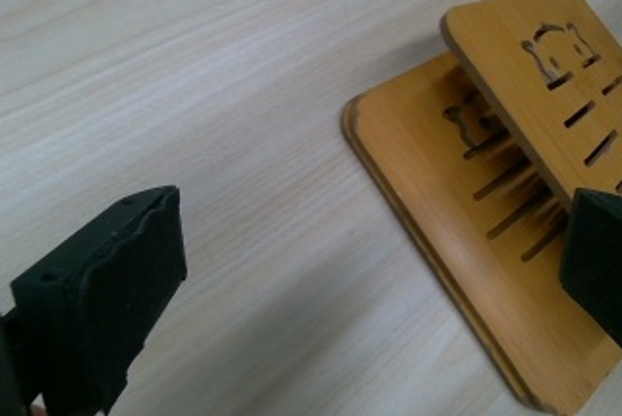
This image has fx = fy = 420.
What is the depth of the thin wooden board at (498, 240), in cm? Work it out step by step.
Actual size: about 14.3 cm
Edge pixels: (394, 80), (595, 388)
Size in the image = sqrt((595 - 394)^2 + (388 - 80)^2) = 368 px
Distance = focal length * actual size / size in the image = 420 * 14.3 / 368 = 16.3 cm
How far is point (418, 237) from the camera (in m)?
0.16
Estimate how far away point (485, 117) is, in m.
0.18
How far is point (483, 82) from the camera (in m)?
0.15
